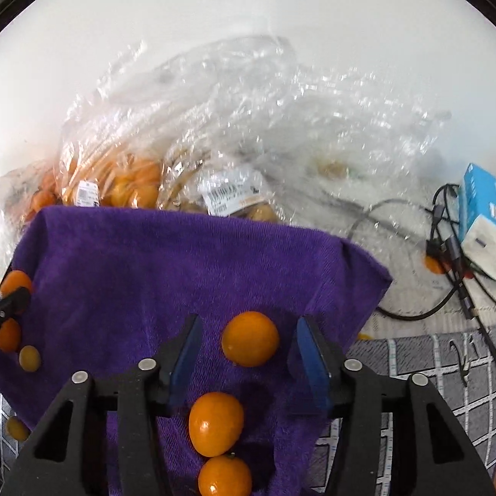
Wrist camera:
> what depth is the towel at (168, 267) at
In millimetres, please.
186
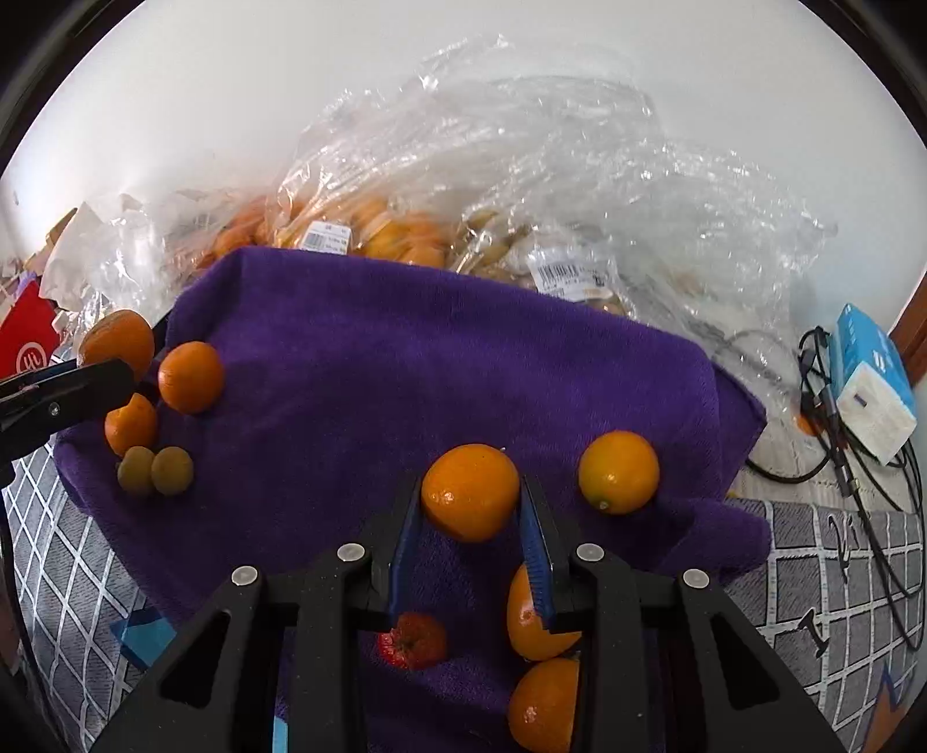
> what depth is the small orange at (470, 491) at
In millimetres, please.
104
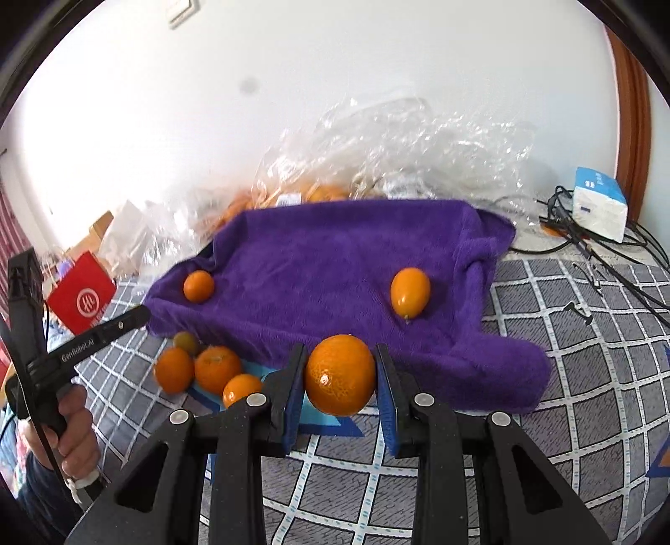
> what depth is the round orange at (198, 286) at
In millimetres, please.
267
